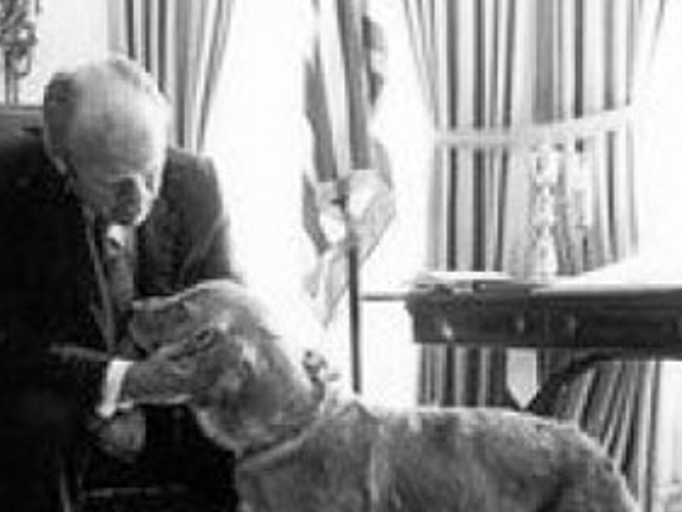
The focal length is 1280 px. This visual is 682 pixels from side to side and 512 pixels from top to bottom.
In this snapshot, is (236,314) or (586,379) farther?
(586,379)

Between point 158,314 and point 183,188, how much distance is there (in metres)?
0.40

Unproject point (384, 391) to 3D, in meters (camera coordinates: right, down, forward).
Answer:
(0.13, 0.41, 3.84)

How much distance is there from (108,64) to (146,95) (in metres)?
0.08

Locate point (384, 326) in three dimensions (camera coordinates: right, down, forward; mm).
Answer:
(130, 215, 3910)

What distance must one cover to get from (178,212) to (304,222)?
1.71 meters

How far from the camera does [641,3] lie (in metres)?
3.92

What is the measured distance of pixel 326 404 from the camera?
6.76 ft

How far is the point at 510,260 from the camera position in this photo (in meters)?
3.94

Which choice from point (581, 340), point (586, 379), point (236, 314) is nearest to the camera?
point (236, 314)

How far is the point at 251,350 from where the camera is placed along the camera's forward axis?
199 centimetres

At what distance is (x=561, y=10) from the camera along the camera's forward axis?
3.93 m

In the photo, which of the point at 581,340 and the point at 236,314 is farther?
the point at 581,340

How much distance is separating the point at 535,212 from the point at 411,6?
2.52 ft

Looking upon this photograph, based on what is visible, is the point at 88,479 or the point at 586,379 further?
the point at 586,379

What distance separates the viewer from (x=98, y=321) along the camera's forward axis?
2.15m

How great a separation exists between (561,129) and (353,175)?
638mm

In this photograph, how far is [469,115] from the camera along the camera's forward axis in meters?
4.03

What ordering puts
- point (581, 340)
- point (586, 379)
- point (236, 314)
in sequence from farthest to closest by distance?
point (586, 379) > point (581, 340) > point (236, 314)

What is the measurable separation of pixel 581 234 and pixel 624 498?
174 centimetres

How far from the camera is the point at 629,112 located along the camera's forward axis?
12.8 ft

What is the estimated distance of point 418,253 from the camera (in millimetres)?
4068

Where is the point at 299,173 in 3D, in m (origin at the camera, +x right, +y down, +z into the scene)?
(-0.13, -0.26, 4.04)
